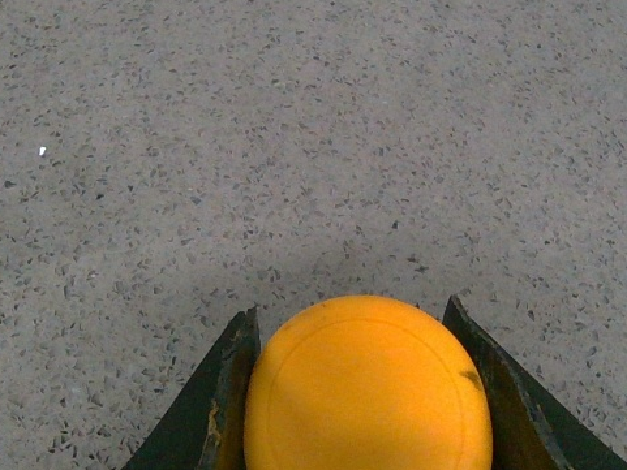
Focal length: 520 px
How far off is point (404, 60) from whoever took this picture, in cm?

22.3

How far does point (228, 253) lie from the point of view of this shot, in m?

0.169

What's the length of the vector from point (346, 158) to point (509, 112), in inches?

3.0

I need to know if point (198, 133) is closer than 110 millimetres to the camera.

no

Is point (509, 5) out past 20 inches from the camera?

no

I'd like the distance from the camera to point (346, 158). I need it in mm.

193

